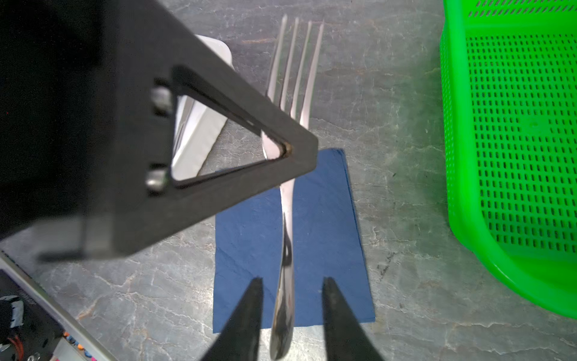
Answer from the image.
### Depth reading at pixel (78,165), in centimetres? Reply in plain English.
Roughly 4.7 cm.

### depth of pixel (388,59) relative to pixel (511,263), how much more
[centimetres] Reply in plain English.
About 18.1 cm.

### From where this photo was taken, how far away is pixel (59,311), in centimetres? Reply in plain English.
That's 30.8 cm.

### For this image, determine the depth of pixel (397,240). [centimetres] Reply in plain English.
Its depth is about 24.8 cm.

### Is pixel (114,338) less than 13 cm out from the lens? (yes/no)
No

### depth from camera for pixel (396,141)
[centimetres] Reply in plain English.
Its depth is about 28.4 cm.

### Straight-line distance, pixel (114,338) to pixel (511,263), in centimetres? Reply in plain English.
roughly 45.2 cm

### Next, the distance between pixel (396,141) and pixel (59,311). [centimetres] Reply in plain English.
About 55.4 cm apart.

